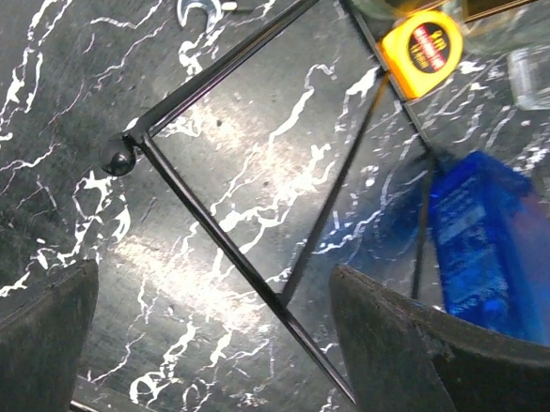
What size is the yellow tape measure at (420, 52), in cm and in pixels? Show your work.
Physical size ≈ 6.1 cm
Edge pixels: (393, 73), (457, 25)
Apparent size = √((457 − 393)² + (73 − 25)²) = 80 px
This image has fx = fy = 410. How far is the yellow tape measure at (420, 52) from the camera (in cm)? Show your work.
Distance from the camera = focal length × physical size ÷ apparent size = 410 × 6.1 ÷ 80 = 31.3 cm
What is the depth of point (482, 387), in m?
0.066
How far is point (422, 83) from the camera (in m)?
0.328
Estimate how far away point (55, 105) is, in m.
0.304
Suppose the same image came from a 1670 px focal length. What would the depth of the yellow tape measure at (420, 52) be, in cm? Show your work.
Distance from the camera = focal length × physical size ÷ apparent size = 1670 × 6.1 ÷ 80 = 127.3 cm
